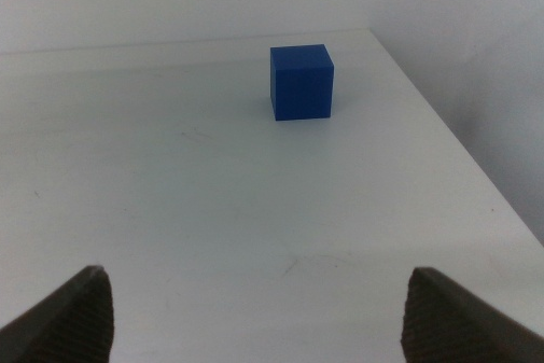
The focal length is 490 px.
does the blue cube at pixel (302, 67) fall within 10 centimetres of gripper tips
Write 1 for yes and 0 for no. 0
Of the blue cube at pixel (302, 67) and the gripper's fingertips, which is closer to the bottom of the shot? the gripper's fingertips
